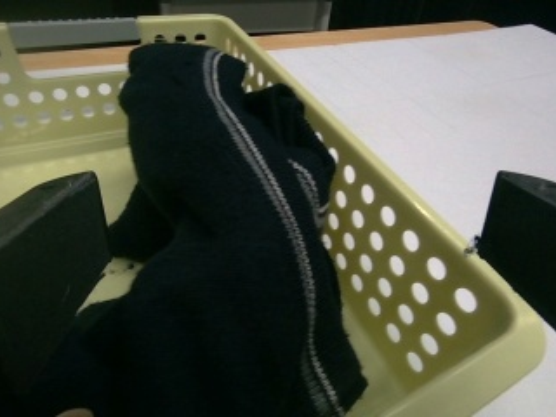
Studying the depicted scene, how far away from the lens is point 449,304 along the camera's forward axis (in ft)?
0.46

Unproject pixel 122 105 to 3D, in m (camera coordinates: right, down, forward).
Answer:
(-0.078, -0.052, 0.189)

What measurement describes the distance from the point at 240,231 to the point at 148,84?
103mm

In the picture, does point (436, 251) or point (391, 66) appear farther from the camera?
point (391, 66)

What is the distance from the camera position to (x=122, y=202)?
25.1 centimetres

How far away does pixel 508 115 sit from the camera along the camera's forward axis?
15.68 inches

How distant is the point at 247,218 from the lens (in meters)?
0.13

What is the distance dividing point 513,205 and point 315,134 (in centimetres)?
12.4

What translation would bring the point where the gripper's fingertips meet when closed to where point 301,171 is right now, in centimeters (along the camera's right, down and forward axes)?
(0.6, -1.1, 5.2)

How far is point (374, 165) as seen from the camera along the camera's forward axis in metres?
0.17

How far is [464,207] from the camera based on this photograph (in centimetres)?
28.0

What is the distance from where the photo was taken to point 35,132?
279 millimetres

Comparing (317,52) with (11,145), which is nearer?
(11,145)

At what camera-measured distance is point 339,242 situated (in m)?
0.20

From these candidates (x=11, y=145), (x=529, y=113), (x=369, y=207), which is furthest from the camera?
(x=529, y=113)

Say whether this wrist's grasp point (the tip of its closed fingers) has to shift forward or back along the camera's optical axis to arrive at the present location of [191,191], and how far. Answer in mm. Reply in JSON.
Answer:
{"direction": "forward", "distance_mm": 34}

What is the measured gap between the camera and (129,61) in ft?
0.73

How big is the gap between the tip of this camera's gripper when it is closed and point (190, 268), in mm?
43

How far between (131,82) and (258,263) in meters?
0.13

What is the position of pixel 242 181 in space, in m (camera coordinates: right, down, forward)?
(-0.013, -0.010, 0.141)

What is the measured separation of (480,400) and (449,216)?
0.597 feet

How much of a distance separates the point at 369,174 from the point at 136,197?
0.13 m

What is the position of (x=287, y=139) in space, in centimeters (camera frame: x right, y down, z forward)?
(0.5, -3.5, 19.1)

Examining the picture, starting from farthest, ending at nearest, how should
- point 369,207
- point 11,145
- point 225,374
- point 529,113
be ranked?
point 529,113 > point 11,145 > point 369,207 > point 225,374

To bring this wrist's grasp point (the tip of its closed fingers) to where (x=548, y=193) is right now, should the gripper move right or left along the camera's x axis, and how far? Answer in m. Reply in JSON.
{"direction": "right", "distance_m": 0.049}

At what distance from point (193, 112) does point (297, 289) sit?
0.09m
